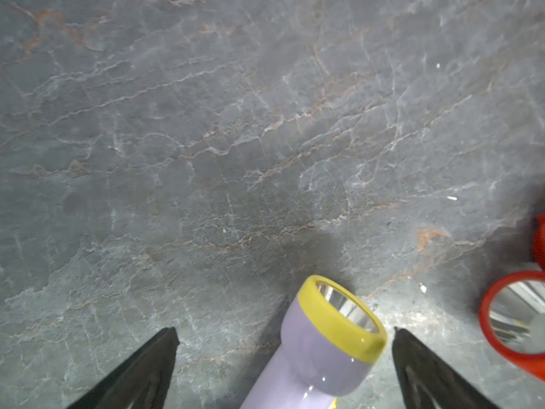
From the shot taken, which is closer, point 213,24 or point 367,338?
point 367,338

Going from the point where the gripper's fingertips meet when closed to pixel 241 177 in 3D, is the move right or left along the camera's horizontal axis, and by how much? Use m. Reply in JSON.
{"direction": "left", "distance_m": 0.023}

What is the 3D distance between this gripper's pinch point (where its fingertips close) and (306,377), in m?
0.03

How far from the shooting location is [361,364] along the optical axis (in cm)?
9.6

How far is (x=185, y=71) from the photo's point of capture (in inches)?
5.46

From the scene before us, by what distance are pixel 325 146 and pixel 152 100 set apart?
106 millimetres

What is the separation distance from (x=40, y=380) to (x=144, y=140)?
0.522 ft

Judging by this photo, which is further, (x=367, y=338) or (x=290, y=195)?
(x=290, y=195)

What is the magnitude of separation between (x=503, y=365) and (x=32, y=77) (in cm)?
32.8

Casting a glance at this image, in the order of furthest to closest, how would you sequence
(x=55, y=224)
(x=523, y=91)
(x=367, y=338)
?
(x=55, y=224) → (x=523, y=91) → (x=367, y=338)

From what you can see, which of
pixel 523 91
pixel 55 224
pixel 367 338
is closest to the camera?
pixel 367 338

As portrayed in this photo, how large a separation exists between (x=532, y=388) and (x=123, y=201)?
0.27m

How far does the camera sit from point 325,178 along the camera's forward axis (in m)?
0.14

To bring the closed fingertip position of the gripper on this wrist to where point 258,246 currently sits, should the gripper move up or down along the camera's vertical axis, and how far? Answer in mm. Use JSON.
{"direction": "up", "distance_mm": 27}

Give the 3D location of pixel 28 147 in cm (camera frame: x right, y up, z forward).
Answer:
(-14.8, 3.3, 14.8)

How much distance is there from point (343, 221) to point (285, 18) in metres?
0.12

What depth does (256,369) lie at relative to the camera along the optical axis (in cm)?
14.2

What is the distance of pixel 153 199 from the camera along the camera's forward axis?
14.3cm

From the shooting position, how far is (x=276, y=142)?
0.14 meters

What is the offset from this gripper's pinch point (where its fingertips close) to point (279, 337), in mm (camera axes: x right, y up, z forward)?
(-1, -25, 45)

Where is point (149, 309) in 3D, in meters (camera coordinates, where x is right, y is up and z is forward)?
(-0.076, -0.061, 0.146)

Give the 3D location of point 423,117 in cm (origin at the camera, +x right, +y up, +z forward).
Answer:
(8.8, 4.8, 12.9)

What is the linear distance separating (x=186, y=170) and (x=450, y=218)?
0.16 meters

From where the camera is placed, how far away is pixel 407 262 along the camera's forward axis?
0.13m

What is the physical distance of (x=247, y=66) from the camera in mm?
136

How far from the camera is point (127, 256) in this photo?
14.5 cm
